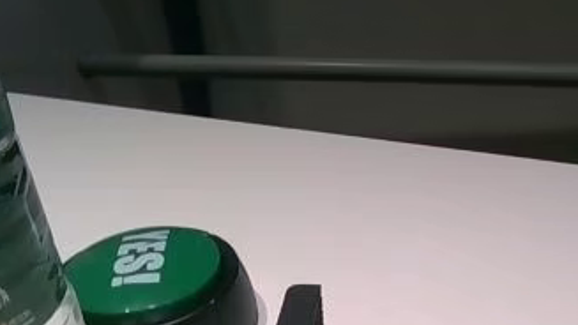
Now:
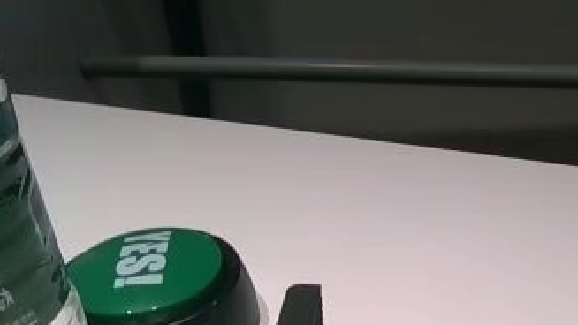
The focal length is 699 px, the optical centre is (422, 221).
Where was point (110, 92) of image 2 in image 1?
[110, 92]
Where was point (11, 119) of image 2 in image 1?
[7, 117]
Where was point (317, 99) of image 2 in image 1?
[317, 98]
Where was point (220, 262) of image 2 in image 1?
[218, 261]
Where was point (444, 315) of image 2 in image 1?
[443, 313]
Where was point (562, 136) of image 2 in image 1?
[563, 135]
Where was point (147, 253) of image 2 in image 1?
[145, 252]
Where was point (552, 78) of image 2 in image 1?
[552, 76]
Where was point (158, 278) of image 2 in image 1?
[155, 276]
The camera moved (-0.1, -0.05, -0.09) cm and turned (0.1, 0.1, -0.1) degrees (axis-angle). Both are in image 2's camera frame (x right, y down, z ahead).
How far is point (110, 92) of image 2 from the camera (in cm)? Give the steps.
Match in image 1: (110, 92)
Lens distortion: small
Corrected for the turn = (110, 92) rotated by (-0.1, -0.1, 0.1) degrees = (109, 93)
Disparity in x = 109 - 110 = -1 px, too small to triangulate
Depth by eye ~ 83.7 cm
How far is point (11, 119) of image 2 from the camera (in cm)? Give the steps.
Match in image 1: (7, 117)
Lens distortion: small
Corrected for the turn = (7, 117) rotated by (-0.1, -0.1, 0.1) degrees = (6, 117)
Disparity in x = 6 - 11 = -5 px, too small to triangulate
Depth by eye ~ 18.6 cm
